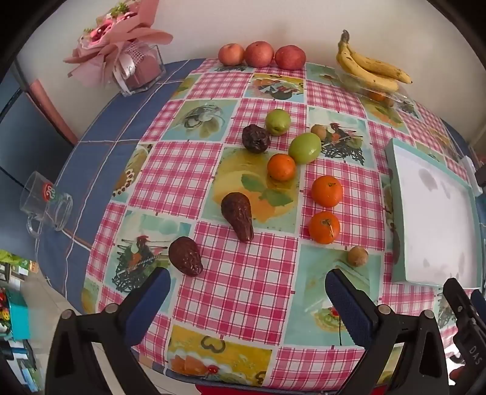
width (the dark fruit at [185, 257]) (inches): 1.8
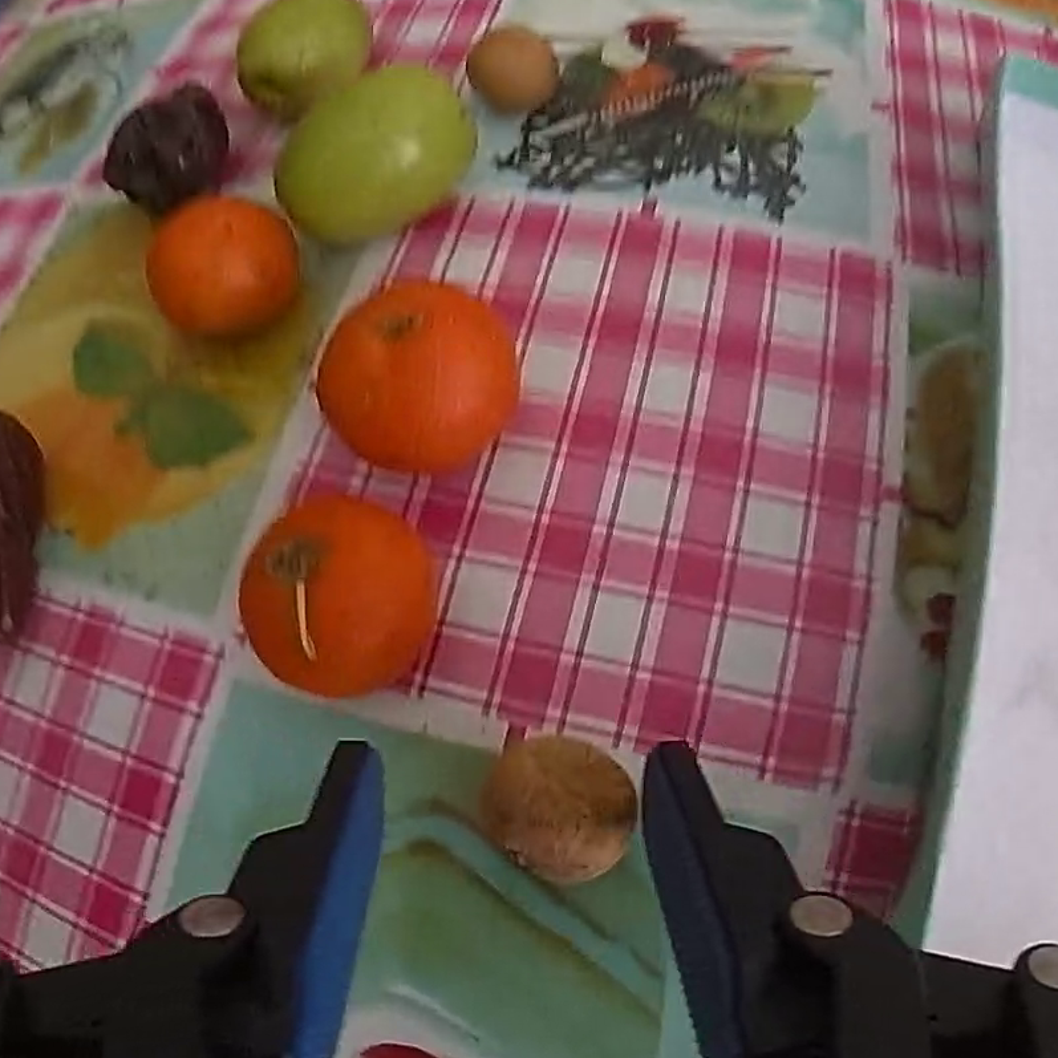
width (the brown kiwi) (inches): 1.0
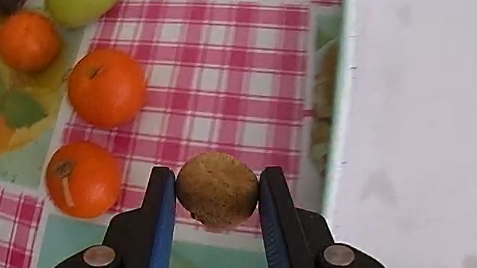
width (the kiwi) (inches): 1.0
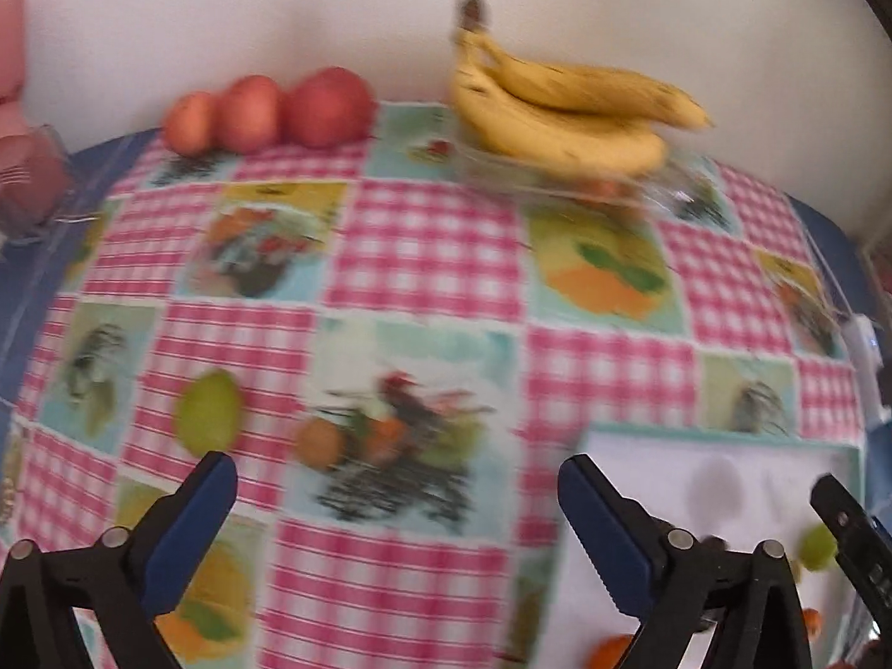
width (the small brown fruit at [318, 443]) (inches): 1.1
